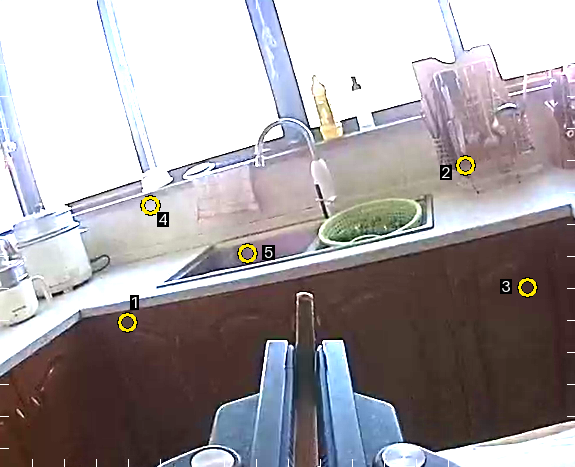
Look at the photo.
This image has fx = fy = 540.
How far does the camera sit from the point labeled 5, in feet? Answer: 5.9
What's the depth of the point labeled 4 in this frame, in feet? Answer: 6.8
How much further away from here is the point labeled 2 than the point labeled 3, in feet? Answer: 1.0
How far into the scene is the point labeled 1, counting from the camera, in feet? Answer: 5.0
